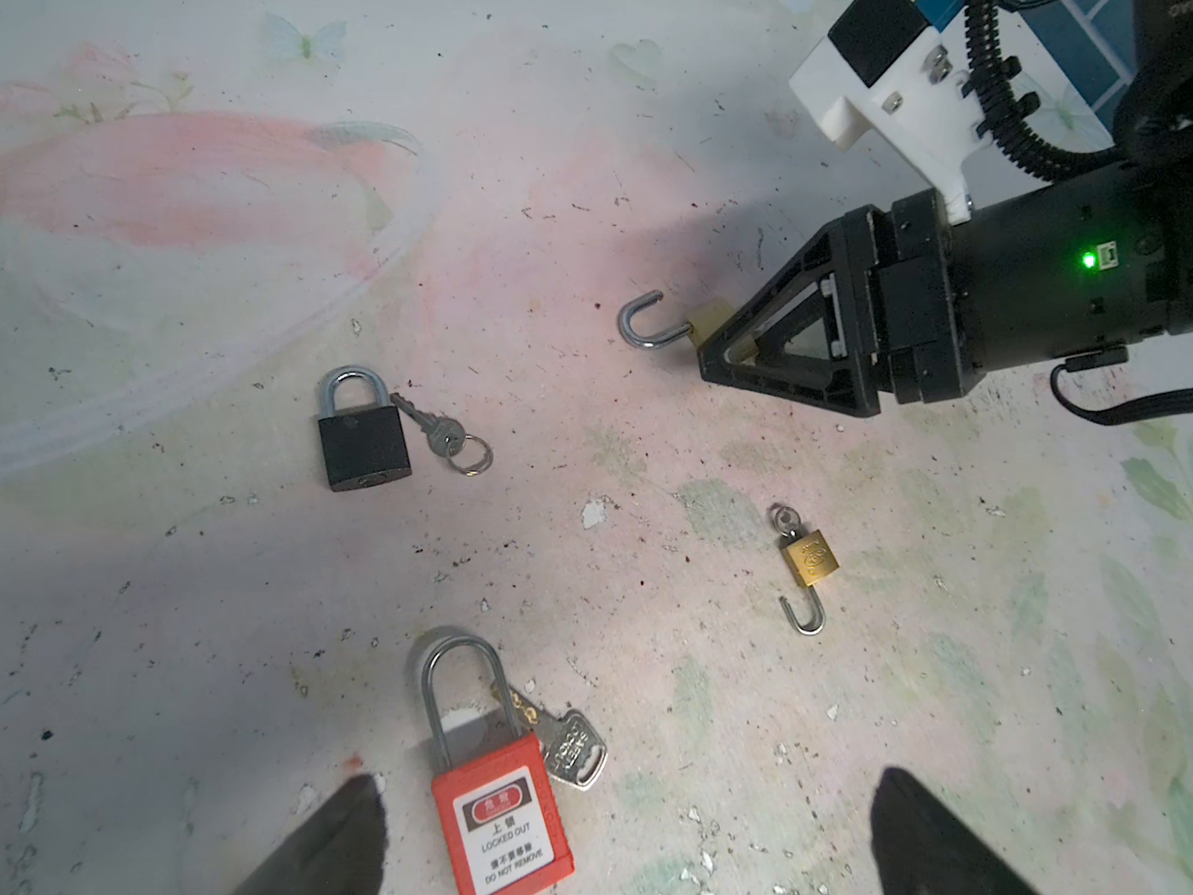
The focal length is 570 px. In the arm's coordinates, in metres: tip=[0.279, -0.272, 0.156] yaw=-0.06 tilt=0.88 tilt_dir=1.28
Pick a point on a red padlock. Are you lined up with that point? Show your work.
Red padlock: at (499, 828)
Spot straight below the gripper: (524, 755)
Offset right in the picture ≈ -0.007 m
Offset up in the picture ≈ -0.020 m
Picture right, in the arm's axes = (cos(yaw), sin(yaw)) = (cos(-0.06), sin(-0.06)) = (0.998, -0.060)
Picture up, in the arm's axes = (-sin(yaw), cos(yaw)) = (0.060, 0.998)
Move = offset right · picture right + offset up · picture up = -0.007 · (0.998, -0.060) + (-0.020) · (0.060, 0.998) = (-0.008, -0.020) m
New position = tip + move = (0.279, -0.272) + (-0.008, -0.020) = (0.271, -0.292) m
Distance to move = √((-0.008)² + (-0.020)²) = 0.022 m
Lined up (within 0.02 m)? 0.022 ≥ 0.02, so no
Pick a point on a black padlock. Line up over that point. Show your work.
Black padlock: at (363, 440)
Spot straight below the gripper: (524, 755)
Offset right in the picture ≈ -0.072 m
Offset up in the picture ≈ 0.113 m
Picture right, in the arm's axes = (cos(yaw), sin(yaw)) = (cos(-0.06), sin(-0.06)) = (0.998, -0.060)
Picture up, in the arm's axes = (-sin(yaw), cos(yaw)) = (0.060, 0.998)
Move = offset right · picture right + offset up · picture up = -0.072 · (0.998, -0.060) + 0.113 · (0.060, 0.998) = (-0.065, 0.117) m
New position = tip + move = (0.279, -0.272) + (-0.065, 0.117) = (0.214, -0.155) m
Distance to move = √((-0.065)² + 0.117²) = 0.134 m
Already lined up (within 0.02 m)? 0.134 ≥ 0.02, so no
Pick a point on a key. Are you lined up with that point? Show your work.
Key: at (575, 748)
Spot straight below the gripper: (524, 755)
Offset right in the picture ≈ 0.023 m
Offset up in the picture ≈ 0.001 m
Picture right, in the arm's axes = (cos(yaw), sin(yaw)) = (cos(-0.06), sin(-0.06)) = (0.998, -0.060)
Picture up, in the arm's axes = (-sin(yaw), cos(yaw)) = (0.060, 0.998)
Move = offset right · picture right + offset up · picture up = 0.023 · (0.998, -0.060) + 0.001 · (0.060, 0.998) = (0.023, 0.000) m
New position = tip + move = (0.279, -0.272) + (0.023, 0.000) = (0.302, -0.272) m
Distance to move = √(0.023² + 0.000²) = 0.023 m
Lined up (within 0.02 m)? 0.023 ≥ 0.02, so no
